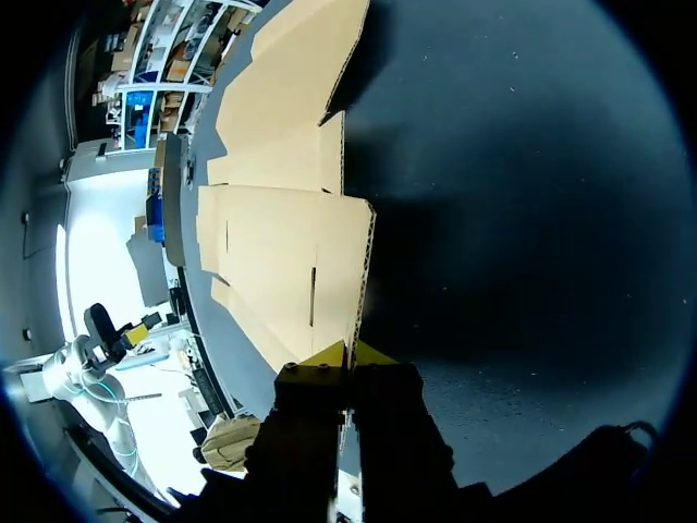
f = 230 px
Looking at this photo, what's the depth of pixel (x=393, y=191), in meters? Depth: 0.11 meters.
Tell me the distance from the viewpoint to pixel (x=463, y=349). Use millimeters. I'd estimate 95 millimeters.
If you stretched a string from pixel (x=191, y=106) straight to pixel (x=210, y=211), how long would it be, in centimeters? approx 331 centimeters
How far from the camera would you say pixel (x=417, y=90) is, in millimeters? It's about 89 millimeters away.
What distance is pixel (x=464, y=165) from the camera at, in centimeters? 8 centimeters.
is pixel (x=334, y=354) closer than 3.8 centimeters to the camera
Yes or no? no
